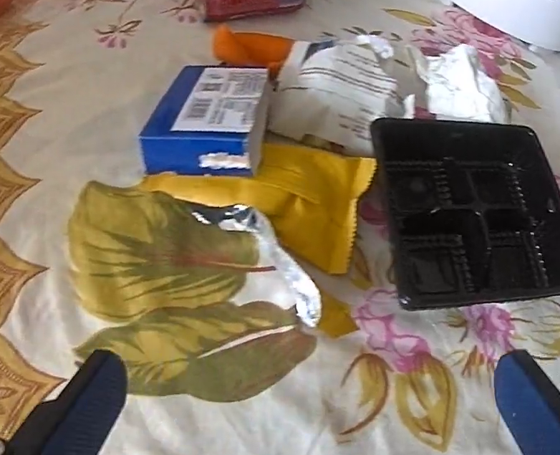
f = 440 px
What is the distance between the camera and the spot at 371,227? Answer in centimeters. 24.6 centimeters
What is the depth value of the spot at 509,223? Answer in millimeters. 239 millimeters
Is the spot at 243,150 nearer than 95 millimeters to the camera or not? no
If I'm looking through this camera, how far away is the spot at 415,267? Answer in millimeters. 233 millimeters
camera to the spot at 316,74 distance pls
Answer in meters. 0.265 meters
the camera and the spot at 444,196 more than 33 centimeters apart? no
